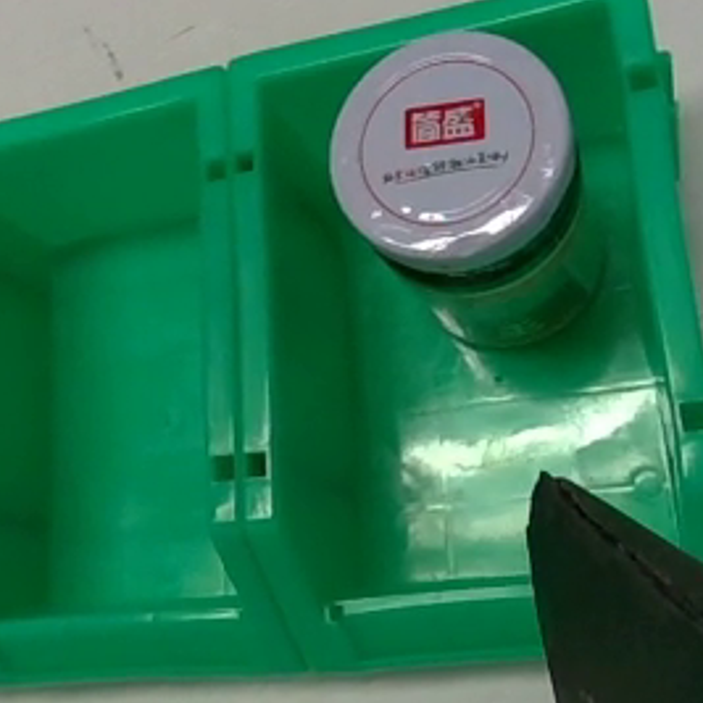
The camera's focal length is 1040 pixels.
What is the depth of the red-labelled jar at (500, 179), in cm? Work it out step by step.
Physical size ~ 5.4 cm
Edge pixels: (372, 244), (575, 142)
Size in the image = sqrt((575 - 372)**2 + (244 - 142)**2) = 227 px
Distance from the camera = focal length * physical size / size in the image = 1040 * 5.4 / 227 = 24.7 cm
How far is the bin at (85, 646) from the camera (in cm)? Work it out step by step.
Physical size ~ 18.4 cm
Edge pixels: (85, 102), (225, 678)
Size in the image = sqrt((225 - 85)**2 + (678 - 102)**2) = 593 px
Distance from the camera = focal length * physical size / size in the image = 1040 * 18.4 / 593 = 32.3 cm
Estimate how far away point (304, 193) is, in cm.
32.2
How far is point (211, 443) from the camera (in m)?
0.283
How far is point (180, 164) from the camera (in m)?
0.342
